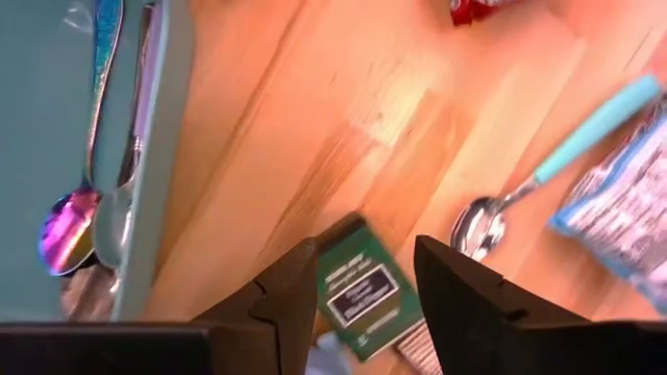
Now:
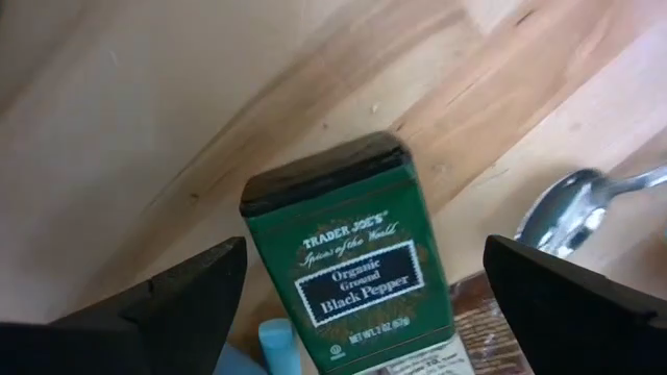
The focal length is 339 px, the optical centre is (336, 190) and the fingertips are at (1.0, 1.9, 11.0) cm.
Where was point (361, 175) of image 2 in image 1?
[345, 236]
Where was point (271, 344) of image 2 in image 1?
[326, 348]
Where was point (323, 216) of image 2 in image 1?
[332, 262]
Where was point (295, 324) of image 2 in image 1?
[335, 330]
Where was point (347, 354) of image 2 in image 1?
[369, 340]
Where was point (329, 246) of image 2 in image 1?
[339, 278]
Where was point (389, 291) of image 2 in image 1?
[379, 296]
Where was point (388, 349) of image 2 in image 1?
[391, 332]
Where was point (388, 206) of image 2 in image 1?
[363, 248]
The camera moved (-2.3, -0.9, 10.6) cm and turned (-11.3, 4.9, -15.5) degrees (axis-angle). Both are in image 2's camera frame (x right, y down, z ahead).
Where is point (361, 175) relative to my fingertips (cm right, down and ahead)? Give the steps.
In image 1: (345, 236)
Lens distortion: small
Without the rotation = (345, 236) rotated by (11.3, -4.9, 15.5) degrees = (313, 166)
Parallax in x = 313 - 361 = -48 px
Pixels from centre = 313 - 336 = -23 px
Depth = (focal length × move right - pixels from centre × move ahead) / parallax = (339 × (-2.3) - (-23) × 10.6) / (-48) = (-779.7 - (-243.8)) / (-48) = -535.9 / (-48) = 11.2 cm
Right of the camera = (x - centre x) × depth / focal length = (361 - 336) × 11.2 / 339 = 0.8 cm
Down from the camera = (y - centre y) × depth / focal length = (175 - 190) × 11.2 / 339 = -0.5 cm
Offset = (right, down, depth) - fingertips = (0.8, -0.5, 11.2) - (1.0, 1.9, 11.0) = (-0.2, -2.4, 0.2) cm
Would the fingertips close on that exact spot? no
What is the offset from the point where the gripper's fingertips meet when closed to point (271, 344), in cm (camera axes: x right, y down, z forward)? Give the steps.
In image 1: (326, 348)
Lens distortion: small
Without the rotation = (326, 348) rotated by (11.3, -4.9, 15.5) degrees = (268, 263)
Parallax in y = 263 - 344 = -81 px
Pixels from centre = 263 - 190 = 73 px
Depth = (focal length × move down - pixels from centre × move ahead) / parallax = (339 × (-0.9) - 73 × 10.6) / (-81) = (-305.1 - 773.8) / (-81) = -1078.9 / (-81) = 13.3 cm
Right of the camera = (x - centre x) × depth / focal length = (271 - 336) × 13.3 / 339 = -2.6 cm
Down from the camera = (y - centre y) × depth / focal length = (344 - 190) × 13.3 / 339 = 6.0 cm
Offset = (right, down, depth) - fingertips = (-2.6, 6.0, 13.3) - (1.0, 1.9, 11.0) = (-3.6, 4.1, 2.3) cm
Would the fingertips close on that exact spot? no
